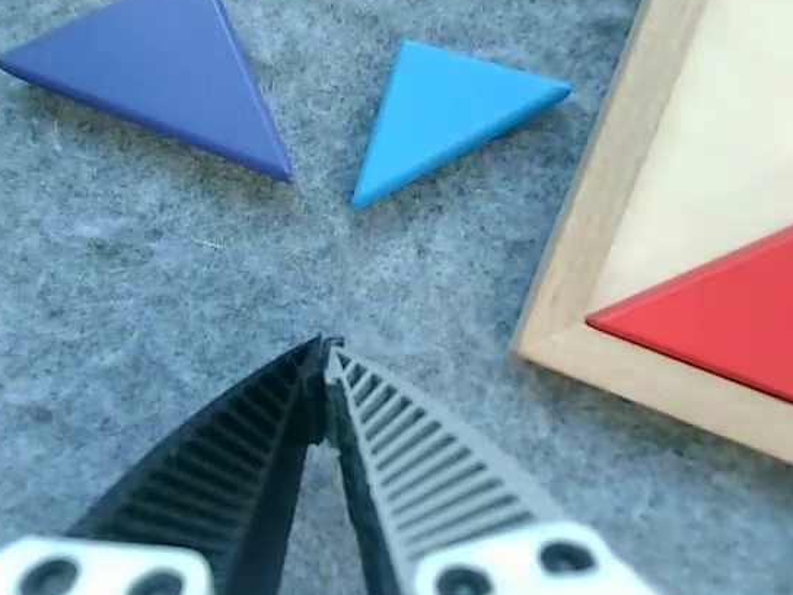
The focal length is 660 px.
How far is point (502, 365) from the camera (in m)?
0.130
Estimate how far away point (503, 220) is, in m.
0.133
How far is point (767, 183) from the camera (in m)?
0.127
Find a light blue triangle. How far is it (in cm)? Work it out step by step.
Position in the image: (435, 115)
Edges: (406, 41), (464, 152)
Apparent size = √((464 - 406)² + (152 - 41)²) = 125 px
Physical size ≈ 2.4 cm
Depth = focal length × physical size / apparent size = 660 × 2.4 / 125 = 12.7 cm
